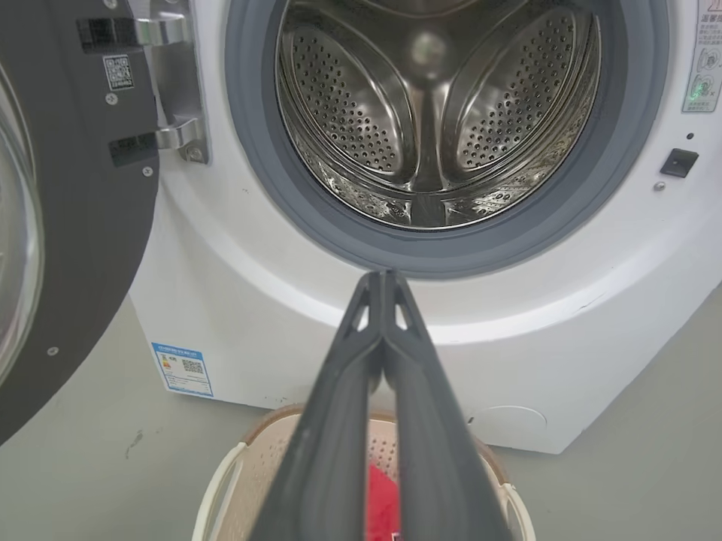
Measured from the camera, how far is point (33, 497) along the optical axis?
481 mm

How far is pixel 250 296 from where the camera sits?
0.419 metres

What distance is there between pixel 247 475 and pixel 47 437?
0.340 metres

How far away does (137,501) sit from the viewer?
0.486 meters

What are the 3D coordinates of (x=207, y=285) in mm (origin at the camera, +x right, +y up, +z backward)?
(-168, -17, -418)

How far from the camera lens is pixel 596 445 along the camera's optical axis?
0.592 meters

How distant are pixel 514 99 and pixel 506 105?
17mm

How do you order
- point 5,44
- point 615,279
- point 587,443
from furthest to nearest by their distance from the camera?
point 587,443, point 615,279, point 5,44

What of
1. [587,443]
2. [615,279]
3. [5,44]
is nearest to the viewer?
[5,44]

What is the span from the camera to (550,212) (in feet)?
1.087

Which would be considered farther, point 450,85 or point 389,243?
point 450,85

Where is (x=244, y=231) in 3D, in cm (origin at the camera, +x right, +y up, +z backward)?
(-12.0, 4.0, -39.1)

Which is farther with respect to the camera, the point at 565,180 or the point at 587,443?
the point at 587,443

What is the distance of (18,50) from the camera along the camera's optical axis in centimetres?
19.9

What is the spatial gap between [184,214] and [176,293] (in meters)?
0.112

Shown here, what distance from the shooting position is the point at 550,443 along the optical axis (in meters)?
0.530

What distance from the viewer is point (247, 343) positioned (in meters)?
0.471

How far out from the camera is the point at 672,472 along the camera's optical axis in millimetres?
560

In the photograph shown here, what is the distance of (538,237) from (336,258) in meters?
0.204

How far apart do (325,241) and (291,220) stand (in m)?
0.039

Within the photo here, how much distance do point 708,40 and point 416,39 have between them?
1.490ft

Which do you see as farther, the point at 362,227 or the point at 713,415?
the point at 713,415

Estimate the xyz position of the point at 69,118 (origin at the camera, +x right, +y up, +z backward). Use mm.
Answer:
(-181, 95, -234)
